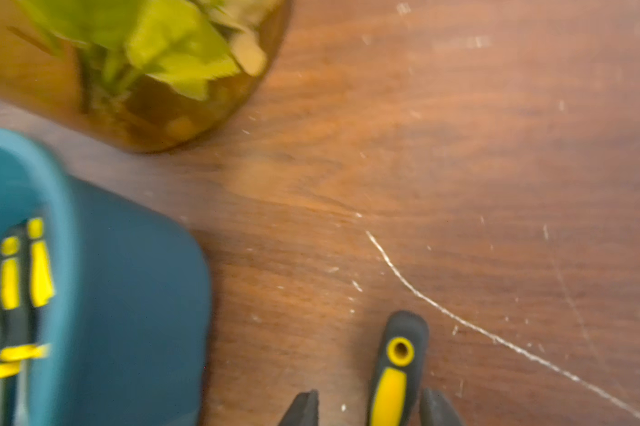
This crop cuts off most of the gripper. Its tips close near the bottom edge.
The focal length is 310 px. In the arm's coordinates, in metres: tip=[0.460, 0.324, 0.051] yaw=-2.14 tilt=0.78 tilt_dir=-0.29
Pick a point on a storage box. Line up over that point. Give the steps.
Storage box: pixel (130, 340)
Where the gripper would land: (362, 402)
Error right in the image ≈ -0.063 m
Error up in the image ≈ 0.019 m
Image right, in the arm's axes = (cos(yaw), sin(yaw)) = (cos(-2.14), sin(-2.14)) = (-0.539, -0.842)
Image up, in the arm's axes = (-sin(yaw), cos(yaw)) = (0.842, -0.539)
Move = error right × image right + error up × image up = -0.063 × (-0.539, -0.842) + 0.019 × (0.842, -0.539) = (0.050, 0.043) m
New position = tip + move = (0.460, 0.324) + (0.050, 0.043) = (0.510, 0.367) m
Distance to move = √(0.050² + 0.043²) = 0.066 m
Lined up before moving (within 0.02 m)? 0.066 ≥ 0.02, so no
